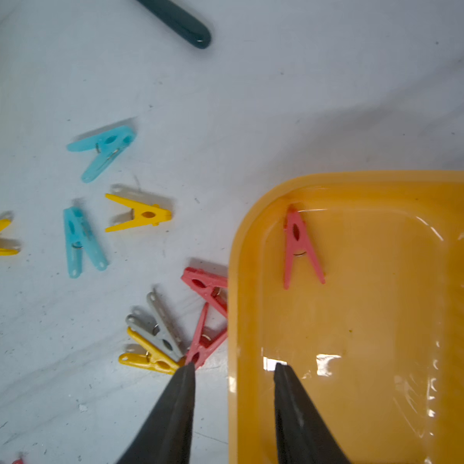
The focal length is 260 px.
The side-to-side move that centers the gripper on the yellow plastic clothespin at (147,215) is seven centimetres to the left.
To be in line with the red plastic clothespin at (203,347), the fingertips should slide three centimetres to the left.
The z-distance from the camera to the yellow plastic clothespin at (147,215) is twenty-one centimetres.
